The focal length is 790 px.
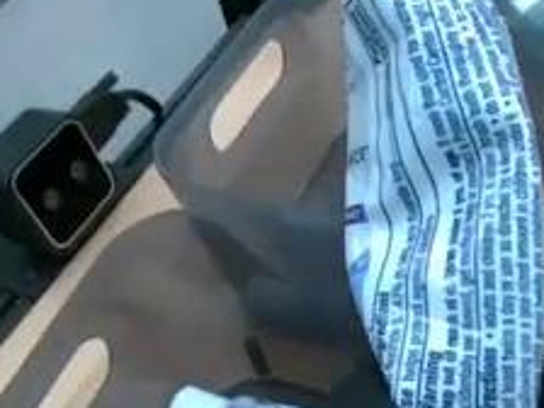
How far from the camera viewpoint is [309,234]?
0.236 m

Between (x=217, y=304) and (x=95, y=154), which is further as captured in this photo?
(x=95, y=154)

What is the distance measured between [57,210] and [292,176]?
4.00 inches

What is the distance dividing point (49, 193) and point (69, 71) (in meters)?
1.867

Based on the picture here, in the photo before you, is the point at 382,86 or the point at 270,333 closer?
the point at 382,86

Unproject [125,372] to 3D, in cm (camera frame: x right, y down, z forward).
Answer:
(-4.6, 5.4, 25.3)

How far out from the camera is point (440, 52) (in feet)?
0.327

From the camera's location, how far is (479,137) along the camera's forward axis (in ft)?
0.310

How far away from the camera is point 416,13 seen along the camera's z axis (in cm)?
10.3

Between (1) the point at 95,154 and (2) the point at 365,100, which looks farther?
(1) the point at 95,154

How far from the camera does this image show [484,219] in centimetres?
9.2

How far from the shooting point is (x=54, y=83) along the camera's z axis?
2104mm

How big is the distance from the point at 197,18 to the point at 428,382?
2.194 meters

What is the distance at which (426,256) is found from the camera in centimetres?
9.4

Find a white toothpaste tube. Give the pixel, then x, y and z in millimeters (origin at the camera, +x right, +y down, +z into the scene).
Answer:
[440, 227], at (21, 3, 95)

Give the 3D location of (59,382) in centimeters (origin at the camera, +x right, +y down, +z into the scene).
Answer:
(-6.0, 5.2, 23.2)

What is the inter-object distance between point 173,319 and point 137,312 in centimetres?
1.6

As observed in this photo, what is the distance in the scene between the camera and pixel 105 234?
36.9 cm
